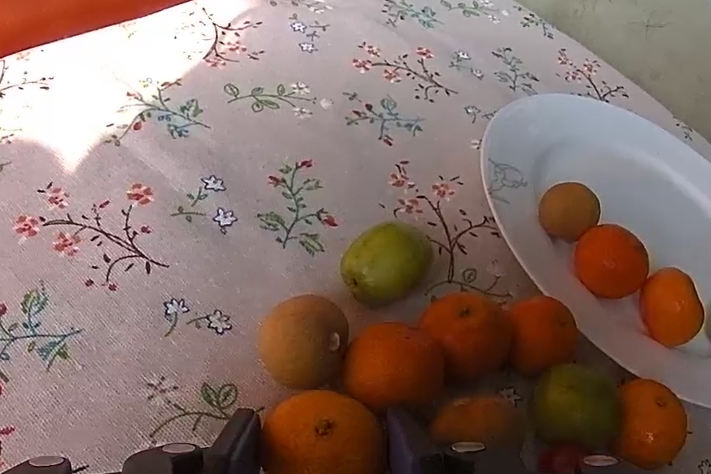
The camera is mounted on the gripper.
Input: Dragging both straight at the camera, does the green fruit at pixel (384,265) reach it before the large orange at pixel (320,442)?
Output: no
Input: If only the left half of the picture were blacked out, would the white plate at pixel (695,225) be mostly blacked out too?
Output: no
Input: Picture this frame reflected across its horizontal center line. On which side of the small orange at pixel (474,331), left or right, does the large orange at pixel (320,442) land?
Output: left
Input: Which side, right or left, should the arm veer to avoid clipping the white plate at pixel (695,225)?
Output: left
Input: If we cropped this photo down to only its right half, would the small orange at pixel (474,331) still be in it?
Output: yes
